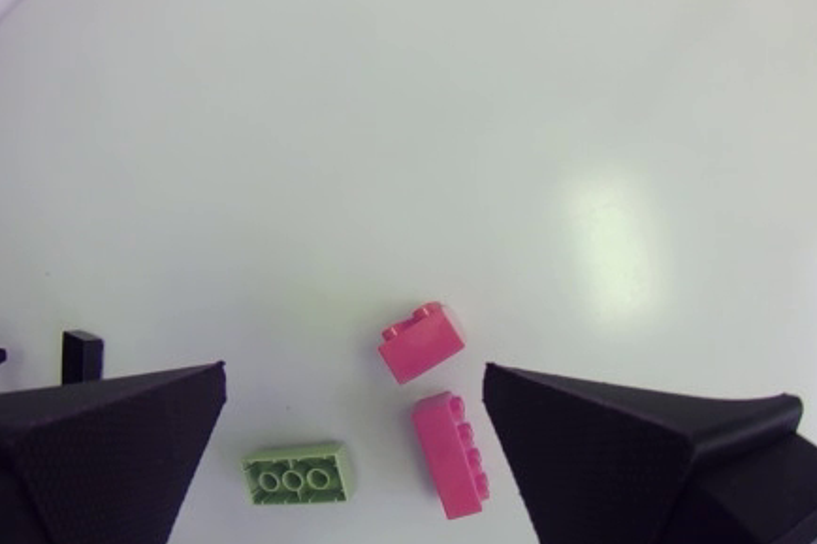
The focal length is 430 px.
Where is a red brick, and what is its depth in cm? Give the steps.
Location: (420, 341)
Edges: (386, 362), (450, 322)
Size in the image = √((450 - 386)² + (362 - 322)²) = 75 px
Actual size ≈ 3.1 cm
Depth = focal length × actual size / size in the image = 430 × 3.1 / 75 = 17.8 cm
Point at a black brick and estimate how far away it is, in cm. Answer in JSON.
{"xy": [81, 354], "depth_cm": 26.9}
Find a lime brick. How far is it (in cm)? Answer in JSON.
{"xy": [298, 479], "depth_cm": 22.7}
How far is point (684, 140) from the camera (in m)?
0.20
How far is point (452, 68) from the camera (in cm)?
23.7
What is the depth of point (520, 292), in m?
0.22
